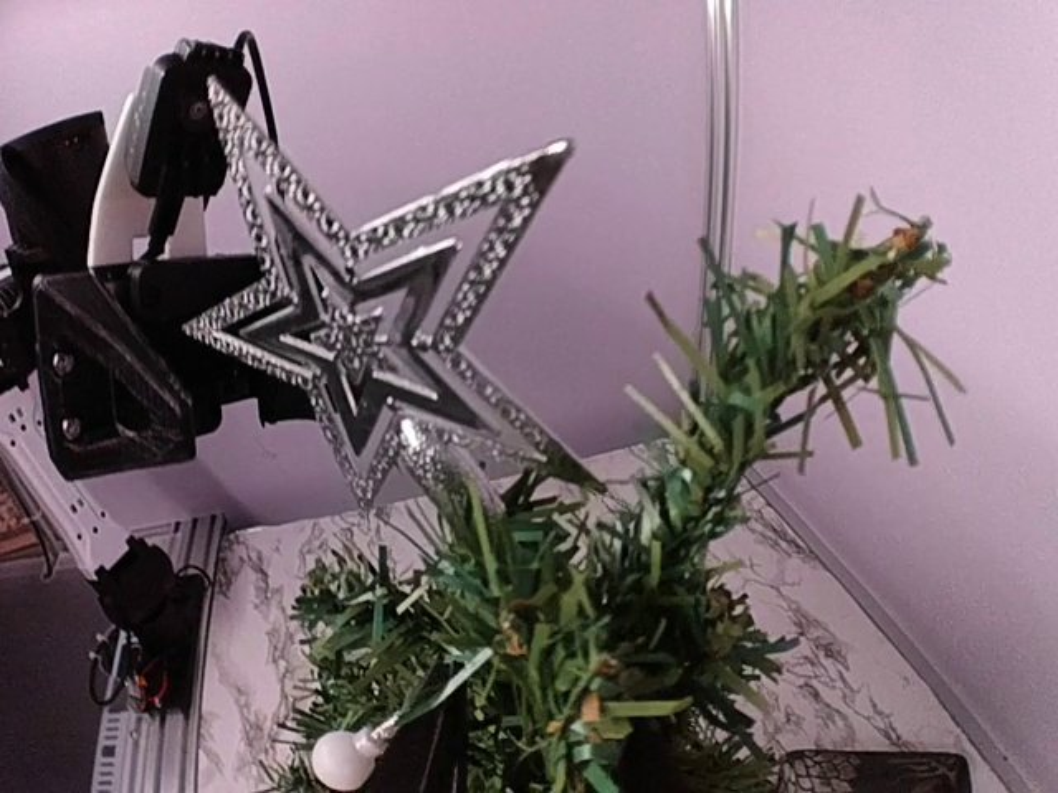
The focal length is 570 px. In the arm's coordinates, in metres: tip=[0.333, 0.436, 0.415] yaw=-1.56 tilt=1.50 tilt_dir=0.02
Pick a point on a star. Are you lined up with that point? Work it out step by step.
Star: pixel (376, 379)
Spot straight below the gripper: below the image
Gap right in the image: about -0.029 m
Gap up in the image: about 0.053 m
Image right, in the arm's axes = (cos(yaw), sin(yaw)) = (cos(-1.56), sin(-1.56)) = (0.011, -1.000)
Image up, in the arm's axes = (-sin(yaw), cos(yaw)) = (1.000, 0.011)
Move = gap right * image right + gap up * image up = -0.029 * (0.011, -1.000) + 0.053 * (1.000, 0.011) = (0.053, 0.030) m
Target = tip + move = (0.333, 0.436) + (0.053, 0.030) = (0.386, 0.466) m
Length of the move = sqrt(0.053^2 + 0.030^2) = 0.061 m
Lined up (within 0.02 m)? 0.061 >= 0.02, so no
